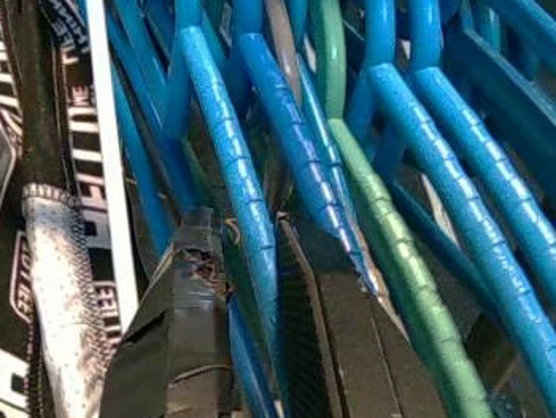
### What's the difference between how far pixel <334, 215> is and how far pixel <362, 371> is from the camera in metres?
0.036

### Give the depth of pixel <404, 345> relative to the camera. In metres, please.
0.078

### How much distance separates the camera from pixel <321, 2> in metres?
0.135

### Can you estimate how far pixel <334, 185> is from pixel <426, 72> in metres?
0.038

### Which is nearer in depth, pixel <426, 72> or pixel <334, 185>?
pixel <334, 185>

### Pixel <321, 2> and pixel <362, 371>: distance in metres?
0.087

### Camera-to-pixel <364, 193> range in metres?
0.120

